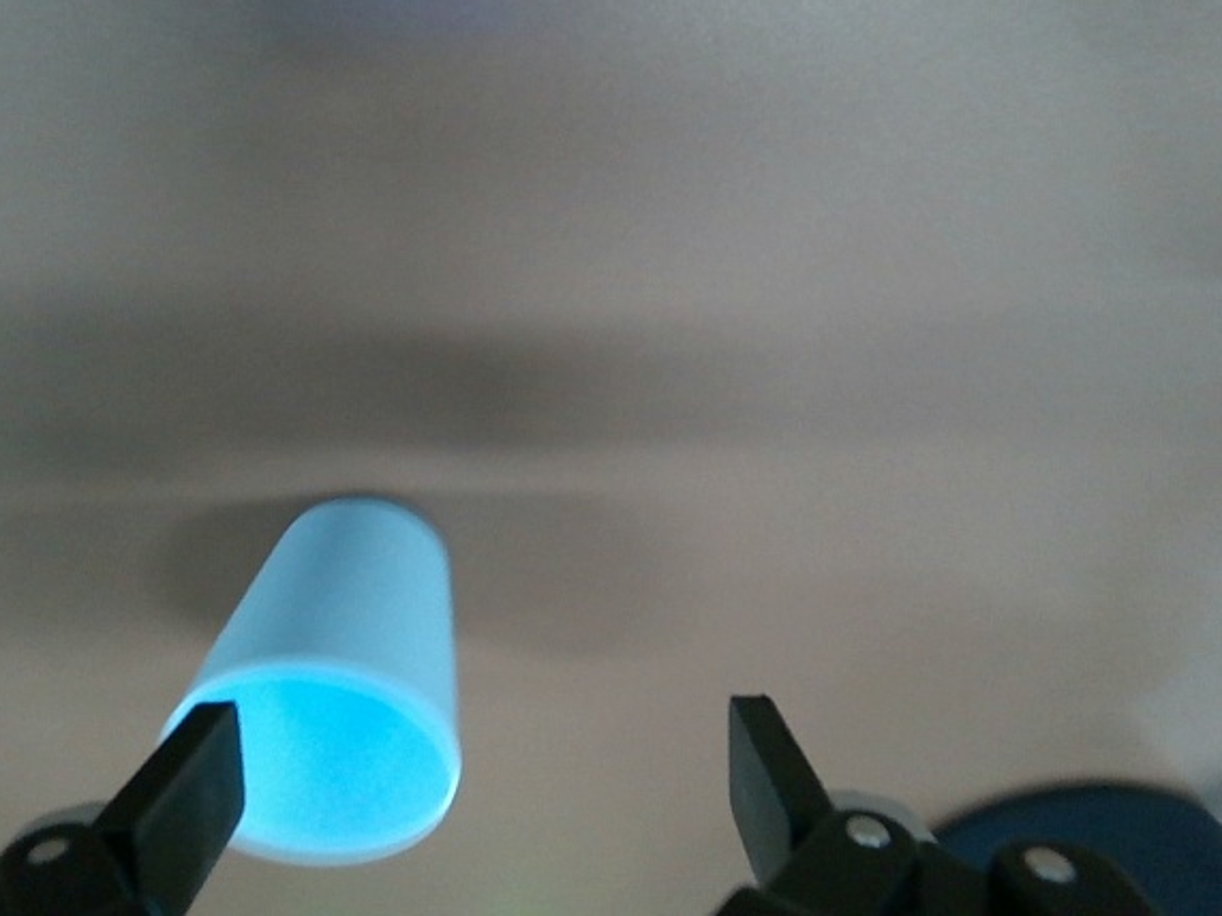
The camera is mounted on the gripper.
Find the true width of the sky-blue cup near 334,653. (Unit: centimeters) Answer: 6.7 cm
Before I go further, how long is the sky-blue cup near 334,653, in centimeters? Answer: 10.0 cm
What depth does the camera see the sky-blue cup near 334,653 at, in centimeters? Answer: 20.1 cm
